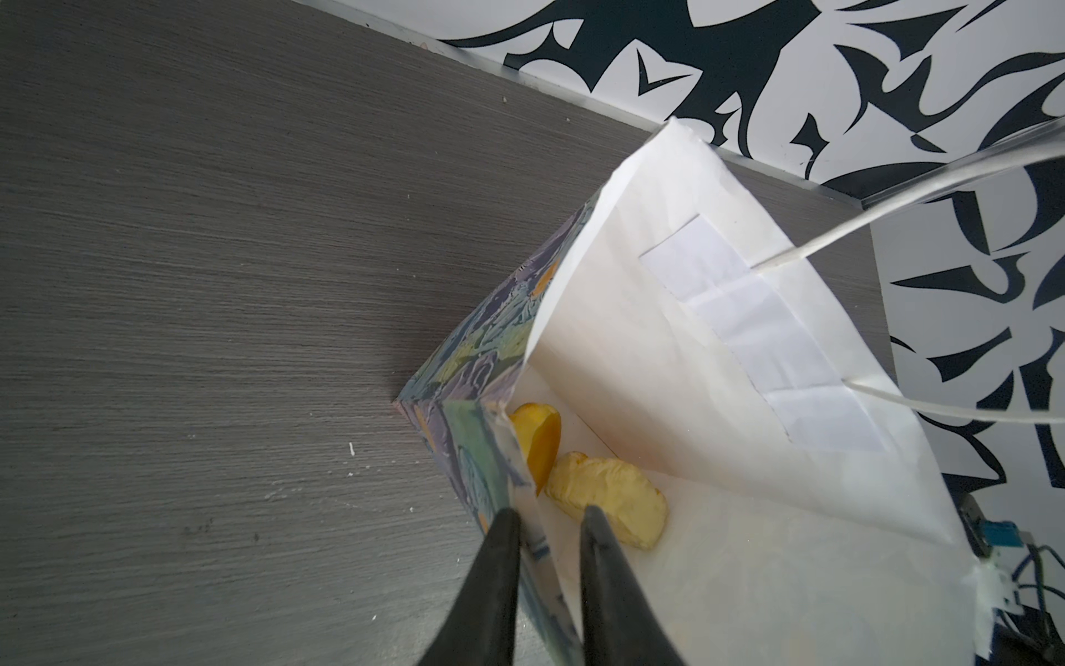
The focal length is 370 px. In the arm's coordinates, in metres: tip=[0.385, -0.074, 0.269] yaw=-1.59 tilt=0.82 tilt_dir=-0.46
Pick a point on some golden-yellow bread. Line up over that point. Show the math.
Golden-yellow bread: at (604, 482)
Spot straight below the gripper: (537, 534)
Error right in the picture ≈ 0.105 m
Error up in the picture ≈ -0.007 m (measured parallel to the ground, though from here the point appears above the landing spot)
Picture right, in the arm's axes = (cos(yaw), sin(yaw)) = (cos(-1.59), sin(-1.59)) = (-0.019, -1.000)
Picture up, in the arm's axes = (-sin(yaw), cos(yaw)) = (1.000, -0.019)
Move = error right × picture right + error up × picture up = 0.105 × (-0.019, -1.000) + (-0.007) × (1.000, -0.019) = (-0.009, -0.105) m
Goal = tip + move = (0.385, -0.074) + (-0.009, -0.105) = (0.376, -0.179) m
Length of the move = √((-0.009)² + (-0.105)²) = 0.105 m
Lined up before the move (within 0.02 m)? 0.105 ≥ 0.02, so no
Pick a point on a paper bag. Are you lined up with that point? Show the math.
Paper bag: at (689, 357)
Spot straight below the gripper: (537, 534)
Error right in the picture ≈ 0.110 m
Error up in the picture ≈ 0.059 m
Picture right, in the arm's axes = (cos(yaw), sin(yaw)) = (cos(-1.59), sin(-1.59)) = (-0.019, -1.000)
Picture up, in the arm's axes = (-sin(yaw), cos(yaw)) = (1.000, -0.019)
Move = error right × picture right + error up × picture up = 0.110 × (-0.019, -1.000) + 0.059 × (1.000, -0.019) = (0.057, -0.111) m
Goal = tip + move = (0.385, -0.074) + (0.057, -0.111) = (0.442, -0.185) m
Length of the move = √(0.057² + (-0.111)²) = 0.125 m
Lined up (within 0.02 m)? 0.125 ≥ 0.02, so no
